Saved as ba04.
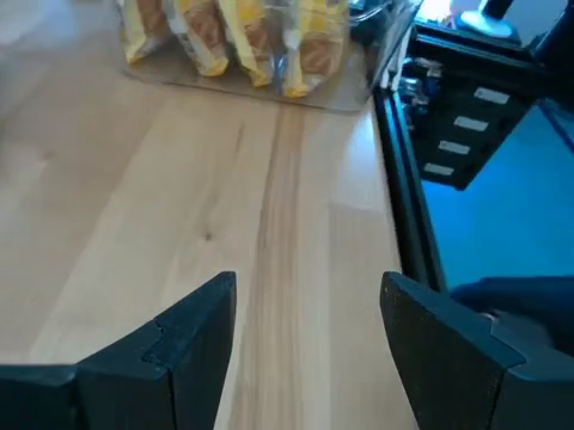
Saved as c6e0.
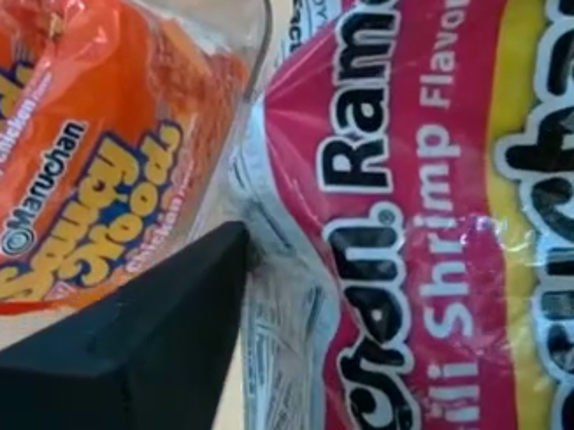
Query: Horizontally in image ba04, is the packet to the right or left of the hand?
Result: left
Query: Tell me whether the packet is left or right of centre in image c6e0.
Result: right
